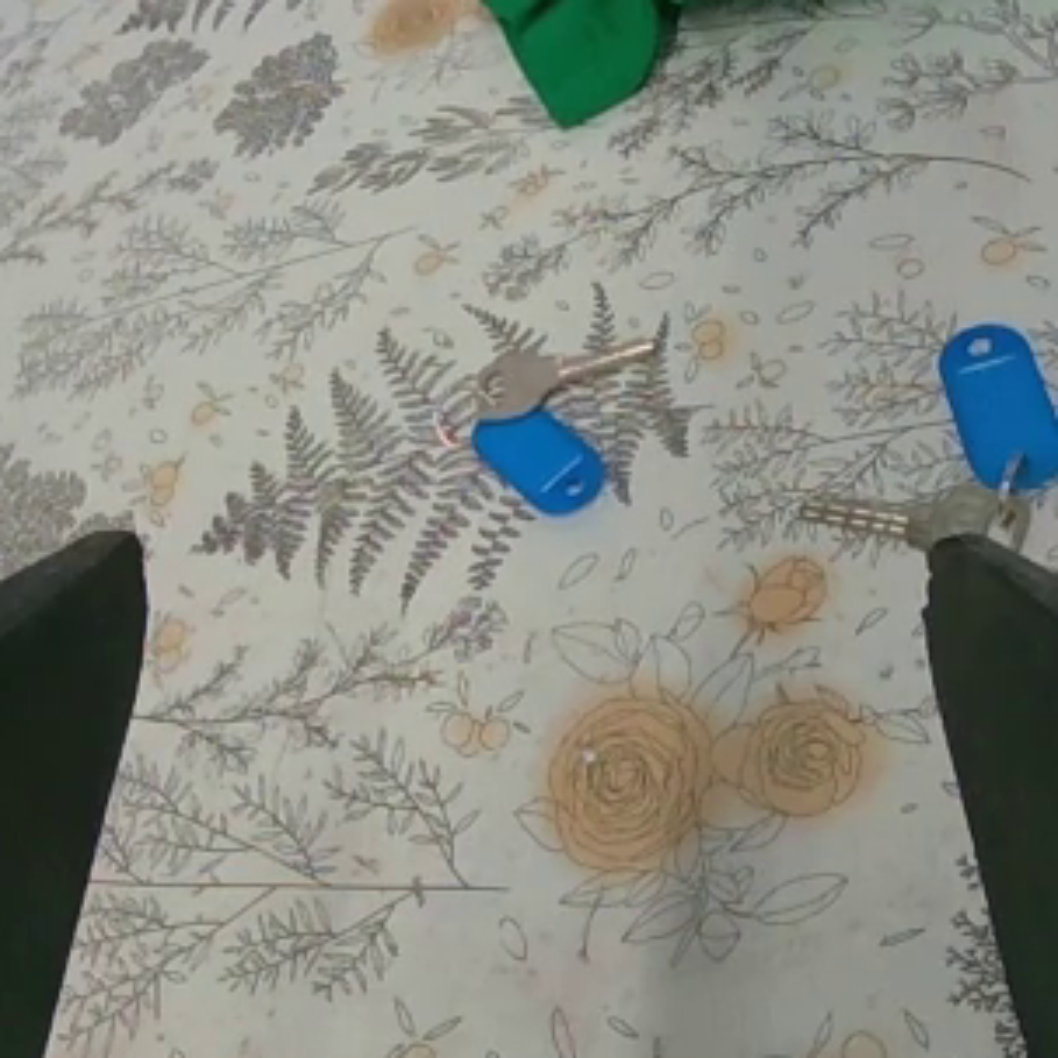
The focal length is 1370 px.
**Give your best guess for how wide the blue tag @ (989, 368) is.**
2.1 centimetres.

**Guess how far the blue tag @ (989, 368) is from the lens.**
32.6 centimetres.

